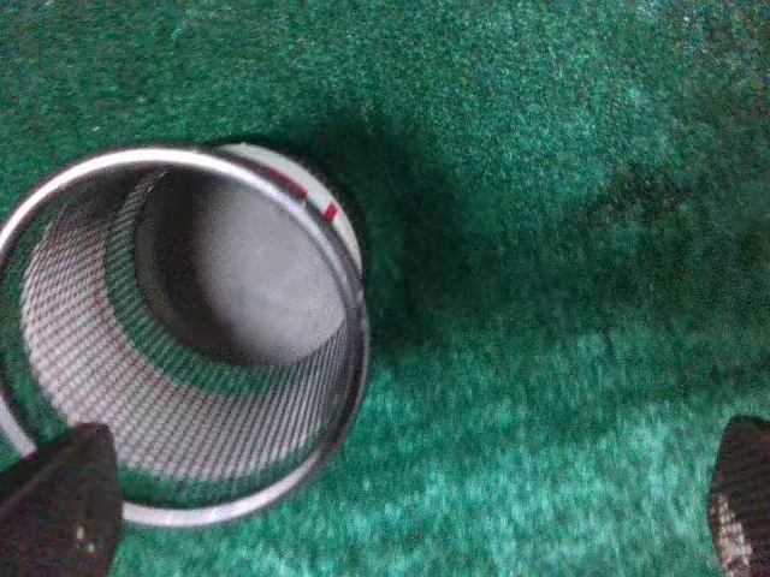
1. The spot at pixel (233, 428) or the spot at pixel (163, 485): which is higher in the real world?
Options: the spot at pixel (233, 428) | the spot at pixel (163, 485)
the spot at pixel (163, 485)
